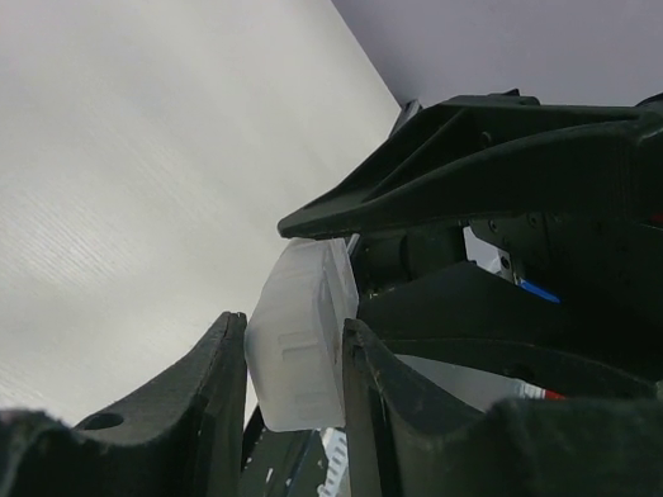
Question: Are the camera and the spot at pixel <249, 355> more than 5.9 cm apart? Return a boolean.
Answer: True

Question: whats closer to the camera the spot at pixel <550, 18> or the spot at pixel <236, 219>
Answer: The spot at pixel <236, 219>.

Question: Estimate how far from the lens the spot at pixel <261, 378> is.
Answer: 12.8 cm.

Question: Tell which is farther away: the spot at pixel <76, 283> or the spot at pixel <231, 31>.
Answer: The spot at pixel <231, 31>.

